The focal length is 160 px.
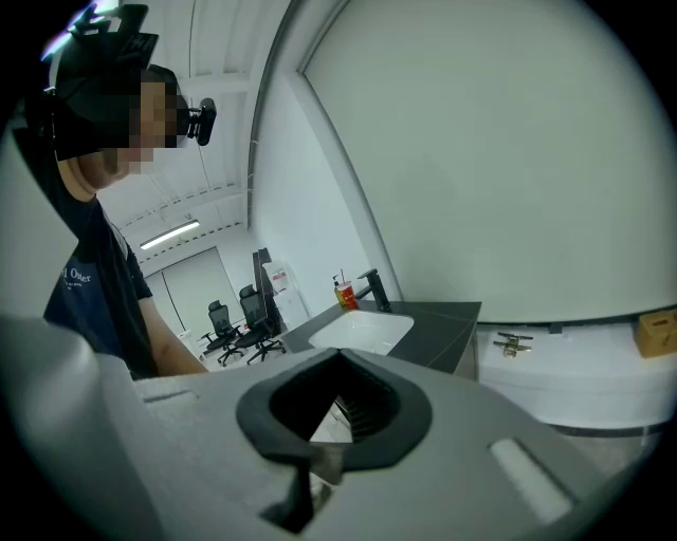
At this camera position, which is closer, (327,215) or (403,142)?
(403,142)

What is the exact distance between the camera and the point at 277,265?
7.002 feet

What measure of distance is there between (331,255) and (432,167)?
2.549 ft

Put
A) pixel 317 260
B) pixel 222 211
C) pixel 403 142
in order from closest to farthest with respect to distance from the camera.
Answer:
pixel 403 142
pixel 317 260
pixel 222 211

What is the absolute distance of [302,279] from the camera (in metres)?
1.871

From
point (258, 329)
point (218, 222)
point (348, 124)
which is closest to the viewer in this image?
point (348, 124)

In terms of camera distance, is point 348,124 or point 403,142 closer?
point 403,142

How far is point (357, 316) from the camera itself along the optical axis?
0.790 m

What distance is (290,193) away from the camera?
4.155ft

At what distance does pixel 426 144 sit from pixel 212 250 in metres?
4.859

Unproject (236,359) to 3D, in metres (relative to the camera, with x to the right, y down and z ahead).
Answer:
(-1.924, 1.690, 2.441)

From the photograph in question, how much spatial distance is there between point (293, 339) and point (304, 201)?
94.3cm

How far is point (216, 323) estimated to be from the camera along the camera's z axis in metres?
2.583

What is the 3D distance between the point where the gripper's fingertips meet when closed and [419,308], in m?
0.562

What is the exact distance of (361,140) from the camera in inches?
27.51

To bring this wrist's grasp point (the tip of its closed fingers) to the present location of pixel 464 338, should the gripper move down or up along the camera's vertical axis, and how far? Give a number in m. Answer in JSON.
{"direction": "down", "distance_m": 0.121}

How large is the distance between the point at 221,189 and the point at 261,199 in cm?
92.4

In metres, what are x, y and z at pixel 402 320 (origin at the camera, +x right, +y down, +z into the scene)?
(0.234, 0.192, 0.557)

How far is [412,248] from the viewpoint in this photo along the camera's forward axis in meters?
0.740

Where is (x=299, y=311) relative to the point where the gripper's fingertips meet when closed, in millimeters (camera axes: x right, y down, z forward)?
(-545, 529, 2037)

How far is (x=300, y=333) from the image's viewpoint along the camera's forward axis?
0.792 meters

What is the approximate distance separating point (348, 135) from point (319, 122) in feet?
0.746

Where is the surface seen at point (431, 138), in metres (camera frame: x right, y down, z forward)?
(0.351, -0.503, 0.462)

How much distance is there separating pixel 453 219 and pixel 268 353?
2.806m

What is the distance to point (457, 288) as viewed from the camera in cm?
61.6

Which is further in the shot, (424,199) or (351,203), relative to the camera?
(351,203)

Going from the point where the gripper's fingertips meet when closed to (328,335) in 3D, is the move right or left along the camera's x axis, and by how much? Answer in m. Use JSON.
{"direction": "left", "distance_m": 0.045}
